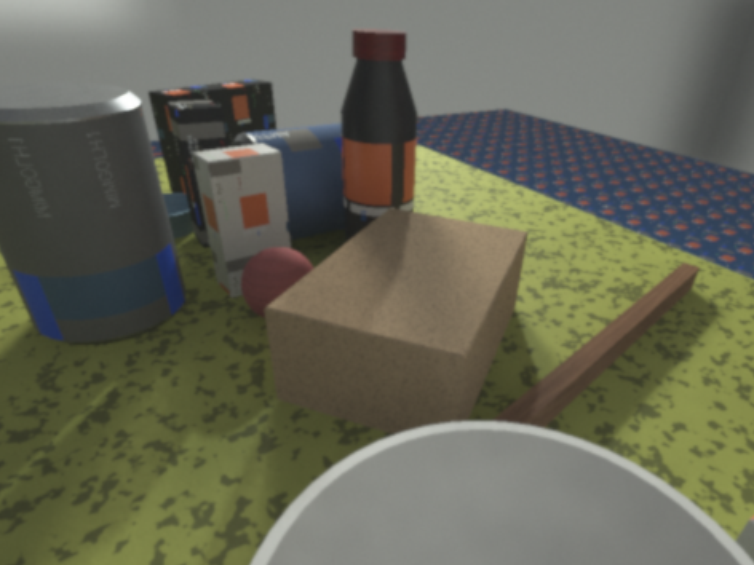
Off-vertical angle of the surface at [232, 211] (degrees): 0
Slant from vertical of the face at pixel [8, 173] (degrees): 0
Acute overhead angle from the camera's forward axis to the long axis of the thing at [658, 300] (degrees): 47
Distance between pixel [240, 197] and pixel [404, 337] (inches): 5.8
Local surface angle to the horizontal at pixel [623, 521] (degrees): 70
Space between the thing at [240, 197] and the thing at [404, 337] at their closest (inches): 2.1
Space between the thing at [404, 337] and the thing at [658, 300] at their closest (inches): 0.3
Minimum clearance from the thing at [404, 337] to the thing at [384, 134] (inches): 0.5
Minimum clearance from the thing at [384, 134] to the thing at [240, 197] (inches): 1.6
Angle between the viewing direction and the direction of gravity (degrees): 62
